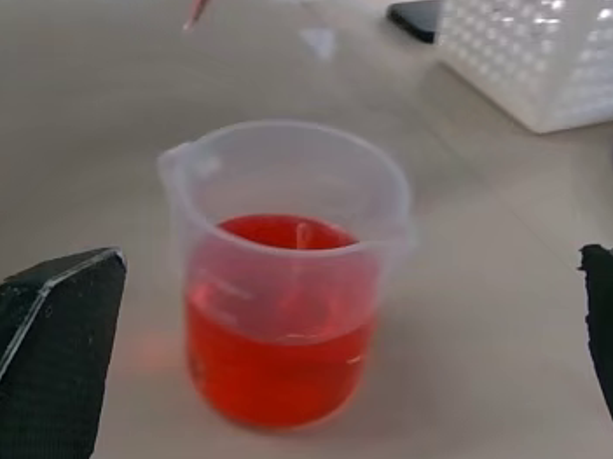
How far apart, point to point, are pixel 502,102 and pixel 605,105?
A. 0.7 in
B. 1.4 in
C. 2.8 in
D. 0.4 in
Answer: C
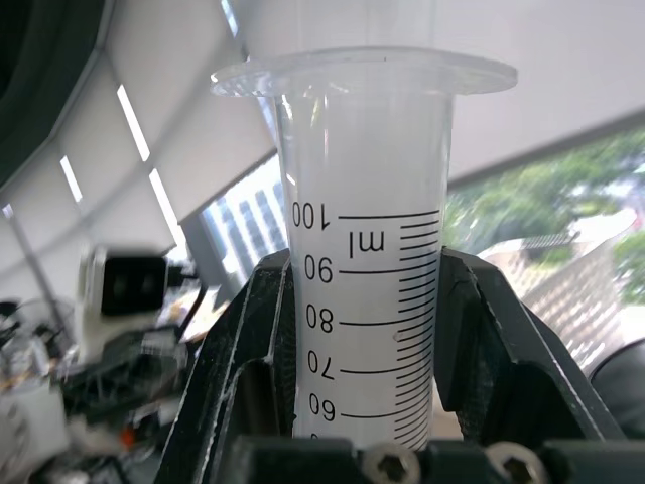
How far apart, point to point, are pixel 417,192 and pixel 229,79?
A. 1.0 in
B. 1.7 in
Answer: B
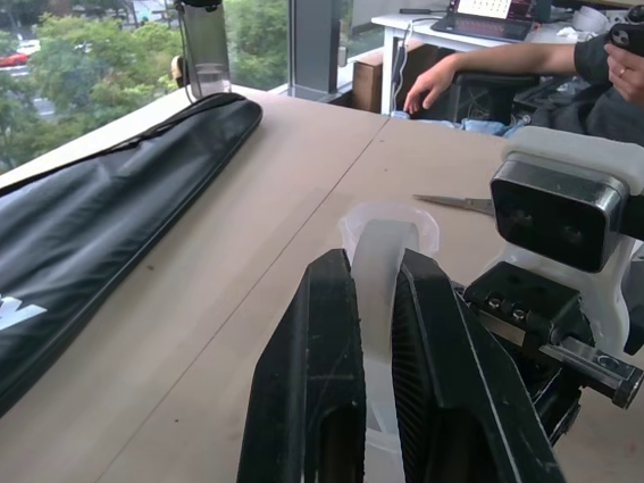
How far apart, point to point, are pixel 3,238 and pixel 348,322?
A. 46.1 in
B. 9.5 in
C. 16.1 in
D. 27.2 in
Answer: C
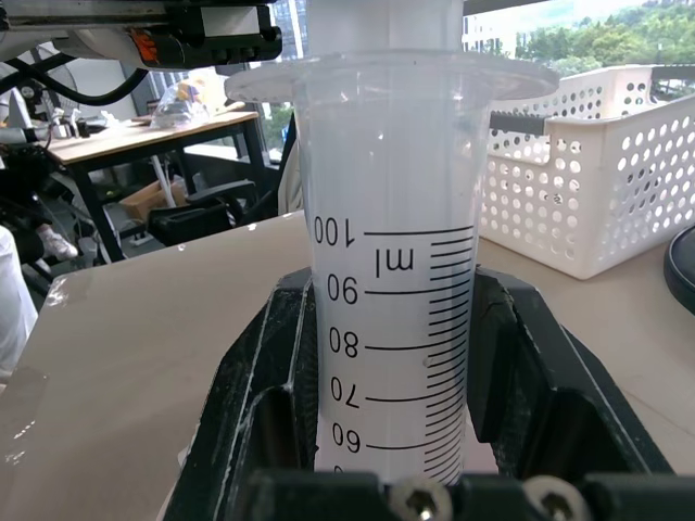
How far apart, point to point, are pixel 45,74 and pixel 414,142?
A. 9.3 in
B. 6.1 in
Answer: A
